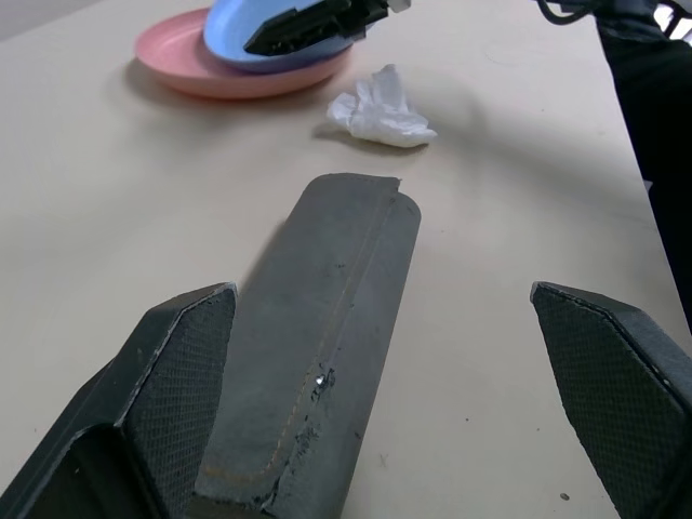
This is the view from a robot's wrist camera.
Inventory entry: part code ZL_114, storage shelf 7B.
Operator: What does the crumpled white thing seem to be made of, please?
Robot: It seems to be made of thin, soft material such as tissue paper.
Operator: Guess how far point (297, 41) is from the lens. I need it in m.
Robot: 0.331m
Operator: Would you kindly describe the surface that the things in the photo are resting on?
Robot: They are resting on a plain, pale, off-white tabletop with a few small dark specks.
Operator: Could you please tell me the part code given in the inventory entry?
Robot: ZL_114
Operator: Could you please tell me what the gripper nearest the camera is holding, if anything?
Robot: Nothing; its jaws are open
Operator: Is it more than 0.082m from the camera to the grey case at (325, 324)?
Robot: Yes
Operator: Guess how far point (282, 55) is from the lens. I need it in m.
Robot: 0.340m
